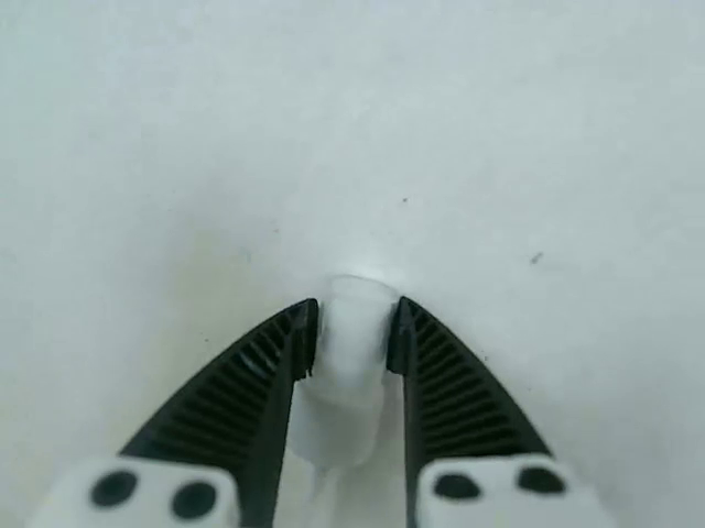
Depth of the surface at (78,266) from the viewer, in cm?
approximately 14.5 centimeters
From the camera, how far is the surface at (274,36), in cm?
approximately 11.9 centimeters
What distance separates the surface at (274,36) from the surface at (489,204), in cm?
approximately 6.5 centimeters
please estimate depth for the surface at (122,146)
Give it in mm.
approximately 133 millimeters
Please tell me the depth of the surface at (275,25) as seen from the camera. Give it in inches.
approximately 4.7 inches
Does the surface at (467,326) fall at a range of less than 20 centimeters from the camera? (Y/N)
Y
